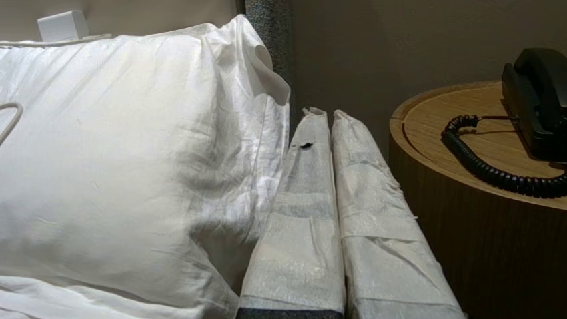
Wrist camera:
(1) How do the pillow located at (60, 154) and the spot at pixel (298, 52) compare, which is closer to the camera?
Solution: That's the pillow located at (60, 154).
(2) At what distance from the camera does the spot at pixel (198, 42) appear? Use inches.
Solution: About 21.2in.
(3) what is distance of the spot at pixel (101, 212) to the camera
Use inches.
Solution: Depth: 12.9in.
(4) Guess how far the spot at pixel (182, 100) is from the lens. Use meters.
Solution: The camera is 0.440m from the spot at pixel (182, 100).
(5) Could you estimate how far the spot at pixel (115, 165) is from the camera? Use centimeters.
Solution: The spot at pixel (115, 165) sits about 36.0cm away.
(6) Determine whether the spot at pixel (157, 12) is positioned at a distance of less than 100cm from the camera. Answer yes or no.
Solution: Yes.
